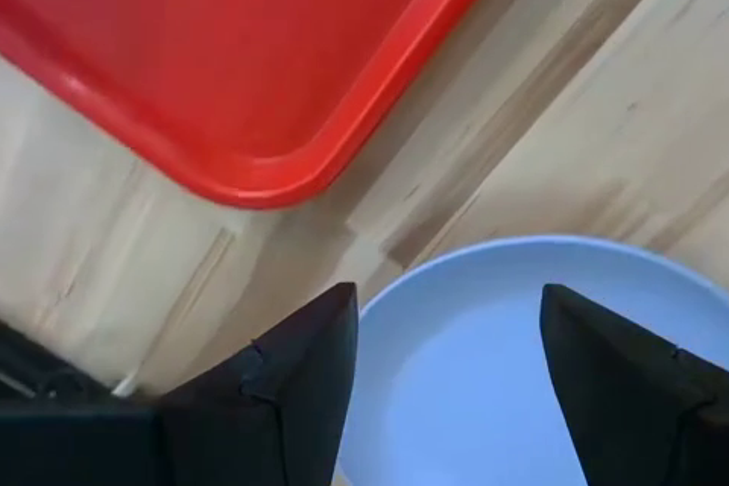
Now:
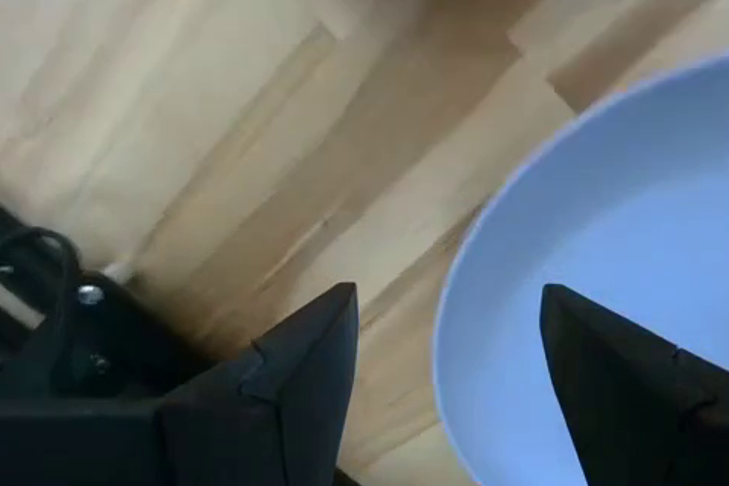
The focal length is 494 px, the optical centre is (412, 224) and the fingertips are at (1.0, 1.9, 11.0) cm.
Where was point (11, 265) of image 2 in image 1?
[55, 390]
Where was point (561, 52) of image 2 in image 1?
[382, 232]
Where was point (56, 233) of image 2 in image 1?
[83, 365]
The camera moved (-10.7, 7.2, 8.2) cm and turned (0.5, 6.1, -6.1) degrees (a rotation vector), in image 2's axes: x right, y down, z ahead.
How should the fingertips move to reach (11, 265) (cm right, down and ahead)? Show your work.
Same point in image 1: (55, 390)
Lens distortion: small
Without the rotation = (55, 390) rotated by (-0.5, -6.1, 6.1) degrees = (-51, 365)
Parallax in y = 365 − 265 = 100 px
Pixels from centre = 365 − 224 = 141 px
Depth = (focal length × move down − pixels from centre × move ahead) / parallax = (494 × 7.2 − 141 × 8.2) / 100 = (3556.8 − 1156.2) / 100 = 2400.6 / 100 = 24.0 cm
Right of the camera ≈ -19.8 cm
Down from the camera ≈ 2.0 cm
Offset = (right, down, depth) − fingertips = (-19.8, 2.0, 24.0) − (1.0, 1.9, 11.0) = (-20.8, 0.1, 13.0) cm
Between the fingers? no
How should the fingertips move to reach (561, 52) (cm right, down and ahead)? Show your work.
Same point in image 1: (382, 232)
Lens distortion: small
Without the rotation = (382, 232) rotated by (-0.5, -6.1, 6.1) degrees = (328, 230)
Parallax in x = 328 − 561 = -233 px
Pixels from centre = 328 − 412 = -84 px
Depth = (focal length × move right − pixels from centre × move ahead) / parallax = (494 × (-10.7) − (-84) × 8.2) / (-233) = (-5285.8 − (-688.8)) / (-233) = -4597 / (-233) = 19.7 cm
Right of the camera = (x − centre x) × depth / focal length = (561 − 412) × 19.7 / 494 = 5.9 cm
Down from the camera = (y − centre y) × depth / focal length = (52 − 224) × 19.7 / 494 = -6.9 cm
Offset = (right, down, depth) − fingertips = (5.9, -6.9, 19.7) − (1.0, 1.9, 11.0) = (4.9, -8.8, 8.7) cm
Between the fingers? no
